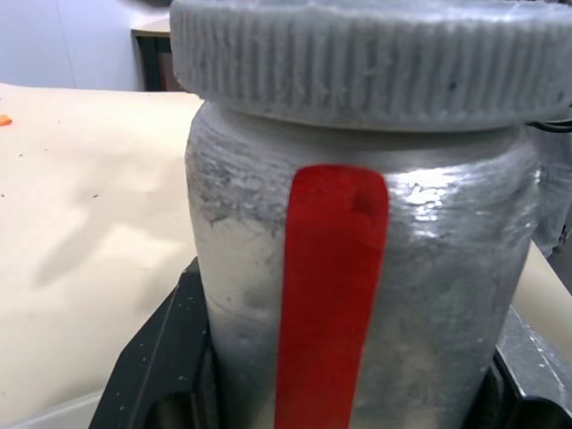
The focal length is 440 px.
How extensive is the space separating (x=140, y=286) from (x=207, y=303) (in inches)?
10.24

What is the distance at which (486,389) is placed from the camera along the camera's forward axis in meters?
0.06

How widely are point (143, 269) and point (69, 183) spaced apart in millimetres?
174

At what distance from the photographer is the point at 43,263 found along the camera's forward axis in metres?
0.33

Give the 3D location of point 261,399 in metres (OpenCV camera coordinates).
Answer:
(-0.003, 0.026, 0.059)

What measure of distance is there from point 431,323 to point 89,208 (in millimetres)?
395

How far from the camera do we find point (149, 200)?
410mm

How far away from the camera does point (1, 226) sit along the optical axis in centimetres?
36.9

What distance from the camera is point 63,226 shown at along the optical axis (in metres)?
0.37

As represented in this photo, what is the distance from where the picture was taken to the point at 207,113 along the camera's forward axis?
6.1 centimetres

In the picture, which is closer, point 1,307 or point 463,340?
point 463,340

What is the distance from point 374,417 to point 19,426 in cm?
22.3

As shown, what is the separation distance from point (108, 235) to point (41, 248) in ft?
0.17

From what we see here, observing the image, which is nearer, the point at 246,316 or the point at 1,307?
the point at 246,316

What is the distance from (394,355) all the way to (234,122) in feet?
0.12

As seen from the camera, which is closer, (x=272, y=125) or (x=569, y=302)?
(x=272, y=125)

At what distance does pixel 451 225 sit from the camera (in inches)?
2.11

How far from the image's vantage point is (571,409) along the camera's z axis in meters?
0.05

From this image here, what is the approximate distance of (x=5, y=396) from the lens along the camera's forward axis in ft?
0.74

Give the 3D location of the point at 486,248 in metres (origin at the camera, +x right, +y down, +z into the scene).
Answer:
(0.025, 0.004, 0.055)

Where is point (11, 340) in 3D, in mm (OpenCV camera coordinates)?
(-166, 76, 261)
